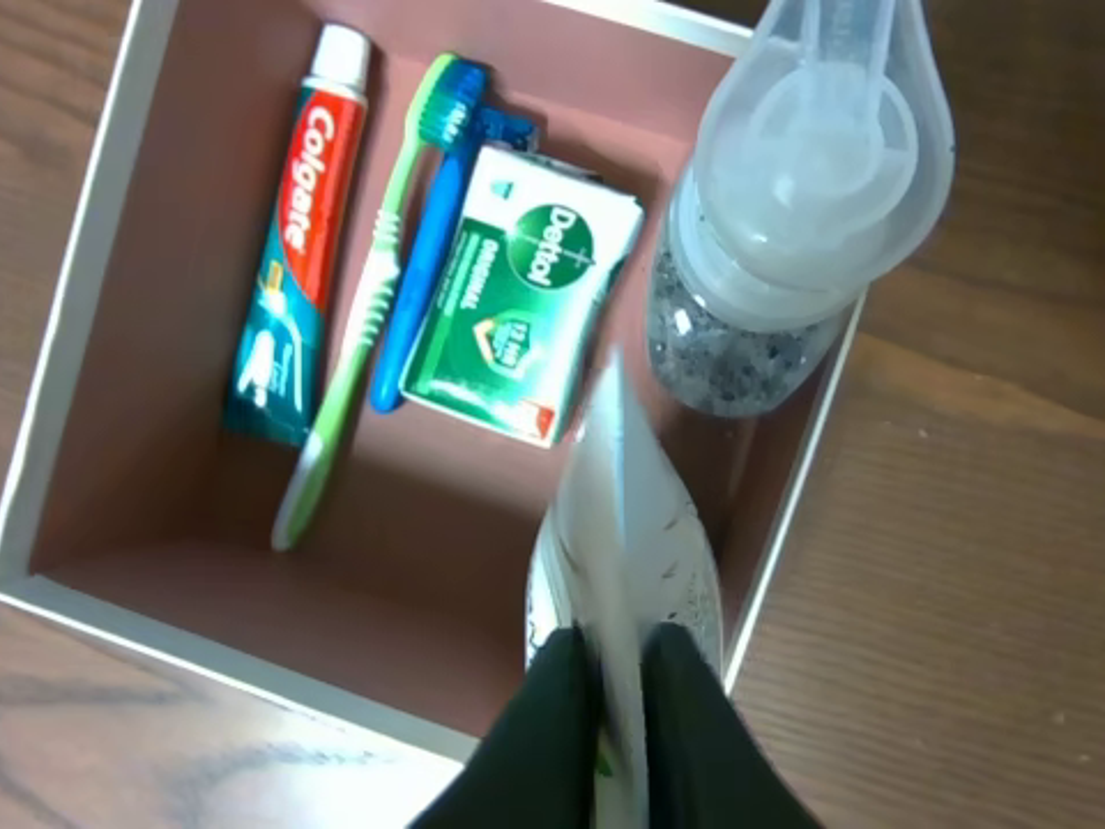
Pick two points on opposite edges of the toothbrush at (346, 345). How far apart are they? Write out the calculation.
Real span ~ 17.9 cm
Opposite edges: (272, 533), (461, 60)
Span in pixels = sqrt((461 - 272)**2 + (533 - 60)**2) = 509 px
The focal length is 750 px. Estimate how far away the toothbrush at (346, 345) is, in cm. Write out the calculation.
Depth = focal length * real span / span in pixels = 750 * 17.9 / 509 = 26.4 cm
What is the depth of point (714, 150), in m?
0.108
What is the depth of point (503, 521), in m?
0.273
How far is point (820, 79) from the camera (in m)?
0.097
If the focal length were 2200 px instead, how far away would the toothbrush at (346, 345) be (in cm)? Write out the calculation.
Depth = focal length * real span / span in pixels = 2200 * 17.9 / 509 = 77.4 cm
